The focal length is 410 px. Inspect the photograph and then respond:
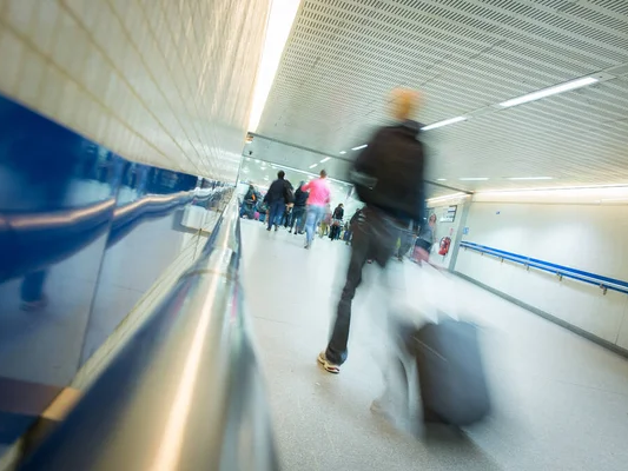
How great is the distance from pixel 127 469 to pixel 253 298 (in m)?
3.73

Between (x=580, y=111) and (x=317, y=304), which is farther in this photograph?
(x=580, y=111)

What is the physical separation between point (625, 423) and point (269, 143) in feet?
48.8

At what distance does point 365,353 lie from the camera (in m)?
3.11

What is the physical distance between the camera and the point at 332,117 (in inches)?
371

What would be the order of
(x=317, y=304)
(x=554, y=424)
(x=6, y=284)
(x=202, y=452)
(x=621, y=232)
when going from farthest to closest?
(x=621, y=232), (x=317, y=304), (x=554, y=424), (x=6, y=284), (x=202, y=452)

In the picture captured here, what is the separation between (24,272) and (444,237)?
17.2 m

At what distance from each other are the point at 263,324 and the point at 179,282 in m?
2.72

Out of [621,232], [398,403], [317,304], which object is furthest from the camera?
[621,232]

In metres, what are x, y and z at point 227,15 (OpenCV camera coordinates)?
(-0.37, -0.94, 1.75)

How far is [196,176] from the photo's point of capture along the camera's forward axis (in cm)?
229

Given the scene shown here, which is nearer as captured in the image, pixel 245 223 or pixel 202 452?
pixel 202 452

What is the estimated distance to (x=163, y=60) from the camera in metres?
0.99

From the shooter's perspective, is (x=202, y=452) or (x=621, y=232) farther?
(x=621, y=232)

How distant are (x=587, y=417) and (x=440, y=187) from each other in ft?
46.6

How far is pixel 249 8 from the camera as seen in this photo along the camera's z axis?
2509mm

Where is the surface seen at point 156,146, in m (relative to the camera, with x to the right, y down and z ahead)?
(-0.44, -0.25, 1.14)

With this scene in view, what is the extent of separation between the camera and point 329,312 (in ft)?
13.3

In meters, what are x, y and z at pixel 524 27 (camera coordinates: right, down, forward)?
(2.11, -2.08, 4.09)

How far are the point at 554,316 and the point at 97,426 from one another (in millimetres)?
10487

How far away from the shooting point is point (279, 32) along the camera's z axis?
19.3 ft

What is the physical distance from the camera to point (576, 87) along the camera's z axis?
16.3 ft

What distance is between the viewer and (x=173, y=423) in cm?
27
